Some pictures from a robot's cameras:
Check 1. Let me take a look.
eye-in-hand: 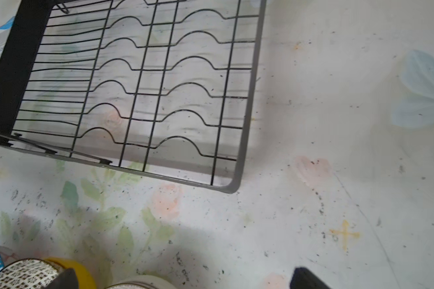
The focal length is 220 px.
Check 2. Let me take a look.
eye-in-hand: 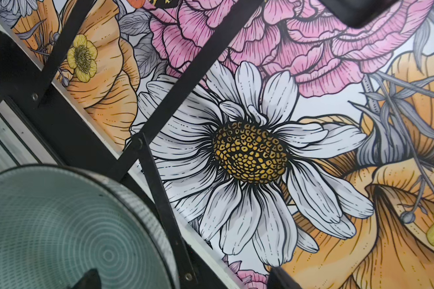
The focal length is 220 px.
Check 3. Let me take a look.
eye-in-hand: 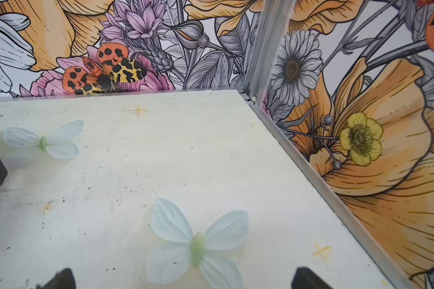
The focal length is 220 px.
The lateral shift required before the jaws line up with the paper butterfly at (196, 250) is 13 mm right.
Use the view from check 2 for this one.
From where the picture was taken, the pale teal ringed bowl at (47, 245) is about 115 mm away.
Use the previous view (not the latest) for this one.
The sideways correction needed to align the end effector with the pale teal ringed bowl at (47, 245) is 71 mm left.
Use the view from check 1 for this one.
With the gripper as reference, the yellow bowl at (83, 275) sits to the left.
